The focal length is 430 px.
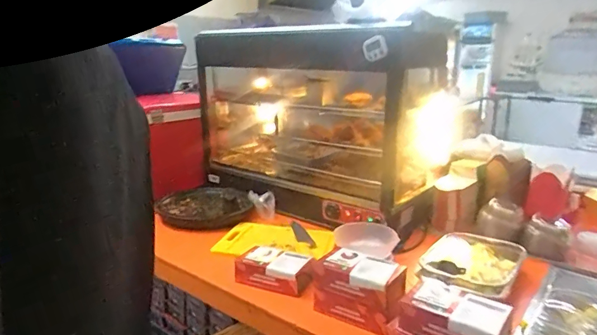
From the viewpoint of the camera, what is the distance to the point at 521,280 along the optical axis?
114.2 centimetres

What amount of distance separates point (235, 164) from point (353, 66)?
765 millimetres

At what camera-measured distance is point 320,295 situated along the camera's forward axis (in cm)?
95.5

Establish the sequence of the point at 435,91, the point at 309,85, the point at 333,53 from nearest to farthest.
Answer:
the point at 333,53, the point at 435,91, the point at 309,85

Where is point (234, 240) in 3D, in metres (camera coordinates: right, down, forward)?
(-0.203, 0.233, 1.355)

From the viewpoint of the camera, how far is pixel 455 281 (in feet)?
3.401

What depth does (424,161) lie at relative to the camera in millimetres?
1571

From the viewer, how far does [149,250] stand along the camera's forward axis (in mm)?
275

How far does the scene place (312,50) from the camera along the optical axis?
134.0cm

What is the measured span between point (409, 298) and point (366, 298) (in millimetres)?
103

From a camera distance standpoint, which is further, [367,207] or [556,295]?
[367,207]

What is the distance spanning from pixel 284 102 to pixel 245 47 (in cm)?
40.7

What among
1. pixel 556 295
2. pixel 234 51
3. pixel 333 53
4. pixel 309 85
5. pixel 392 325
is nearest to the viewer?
pixel 392 325

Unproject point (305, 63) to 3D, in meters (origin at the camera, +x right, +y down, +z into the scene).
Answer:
(0.022, -0.332, 1.362)

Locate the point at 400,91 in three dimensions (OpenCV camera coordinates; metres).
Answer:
(0.301, -0.225, 1.260)

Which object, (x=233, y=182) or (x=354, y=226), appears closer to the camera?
(x=354, y=226)

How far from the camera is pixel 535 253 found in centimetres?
129.6

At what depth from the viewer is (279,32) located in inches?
56.97

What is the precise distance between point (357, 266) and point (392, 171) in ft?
1.479

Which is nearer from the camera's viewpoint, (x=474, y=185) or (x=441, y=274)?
(x=441, y=274)

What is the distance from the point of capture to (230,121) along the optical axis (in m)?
1.880

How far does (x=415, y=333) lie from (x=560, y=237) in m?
0.683

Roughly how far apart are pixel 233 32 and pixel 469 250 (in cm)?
110.7
